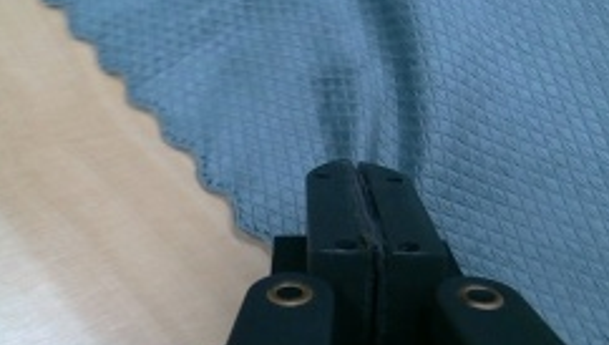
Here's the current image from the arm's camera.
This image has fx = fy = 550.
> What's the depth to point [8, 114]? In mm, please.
around 127 mm
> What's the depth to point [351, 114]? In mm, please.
around 125 mm
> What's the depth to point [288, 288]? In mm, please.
around 74 mm
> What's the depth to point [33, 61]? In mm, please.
around 133 mm
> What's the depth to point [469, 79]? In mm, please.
around 130 mm
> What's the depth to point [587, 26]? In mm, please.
around 138 mm
